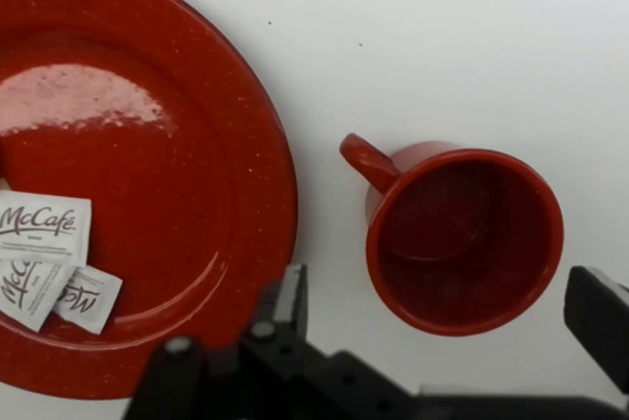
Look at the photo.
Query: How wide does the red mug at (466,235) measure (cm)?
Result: ~9.1 centimeters
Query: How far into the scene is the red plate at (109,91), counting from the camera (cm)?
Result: ~27.0 centimeters
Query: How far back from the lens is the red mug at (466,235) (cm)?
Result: ~29.6 centimeters
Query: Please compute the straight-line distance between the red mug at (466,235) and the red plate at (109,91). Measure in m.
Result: ~0.228 meters
